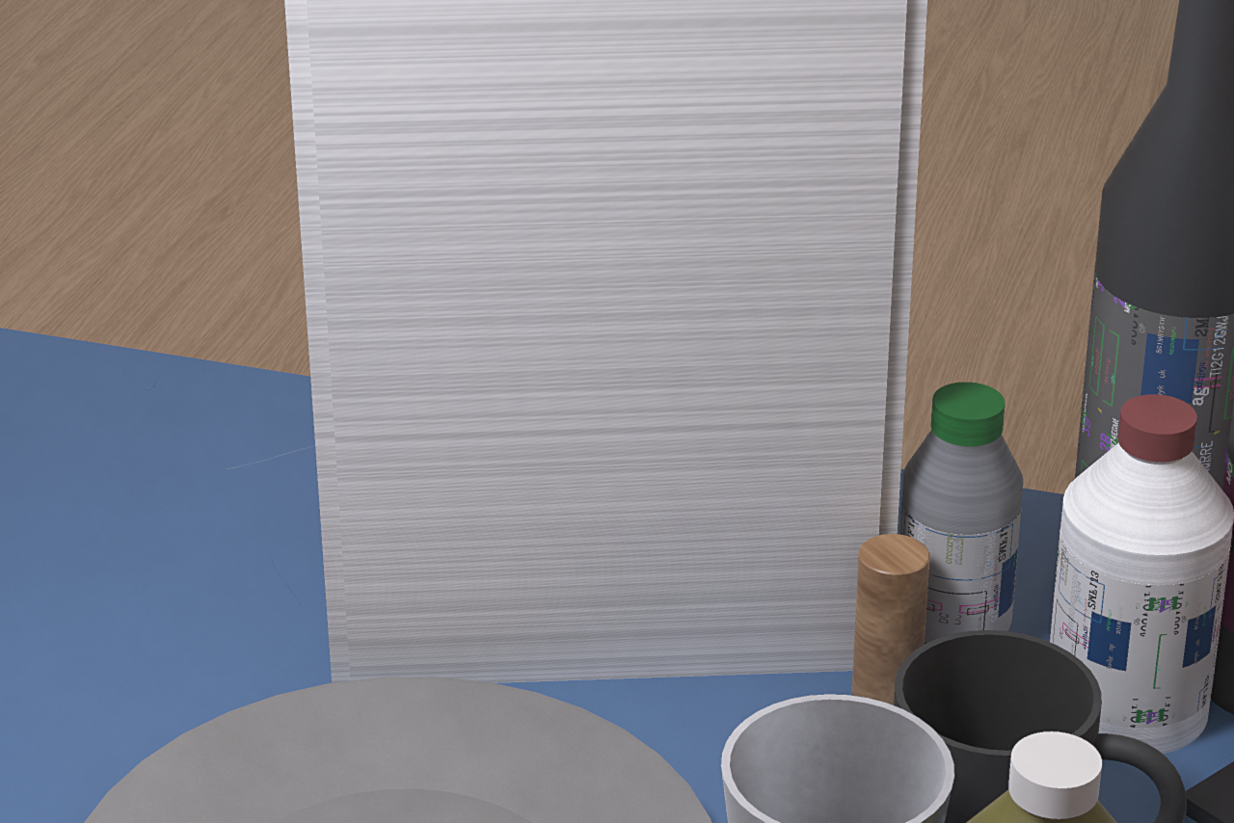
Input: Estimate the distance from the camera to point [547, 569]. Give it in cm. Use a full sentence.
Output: Seen from the camera, point [547, 569] lies at a depth of 122.0 centimetres.
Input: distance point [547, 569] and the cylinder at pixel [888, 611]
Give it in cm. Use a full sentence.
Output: In the real scene, point [547, 569] and the cylinder at pixel [888, 611] are separated by 14.3 centimetres, point to point.
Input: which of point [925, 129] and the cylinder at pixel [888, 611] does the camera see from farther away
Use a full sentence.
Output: From the camera's viewpoint, the farther of point [925, 129] and the cylinder at pixel [888, 611] is point [925, 129].
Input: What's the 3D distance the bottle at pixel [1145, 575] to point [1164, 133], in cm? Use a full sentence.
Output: The straight-line distance between the bottle at pixel [1145, 575] and point [1164, 133] is 18.4 centimetres.
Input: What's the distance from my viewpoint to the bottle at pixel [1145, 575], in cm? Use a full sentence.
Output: The camera depth at the bottle at pixel [1145, 575] is 115.9 centimetres.
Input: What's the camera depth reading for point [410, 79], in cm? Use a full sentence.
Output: Point [410, 79] has a depth from the camera of 109.9 centimetres.
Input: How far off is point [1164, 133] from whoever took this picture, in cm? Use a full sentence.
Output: Point [1164, 133] lies at roughly 119.7 centimetres from the camera.
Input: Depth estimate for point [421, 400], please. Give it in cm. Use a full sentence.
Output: Point [421, 400] sits 117.4 centimetres from the camera.
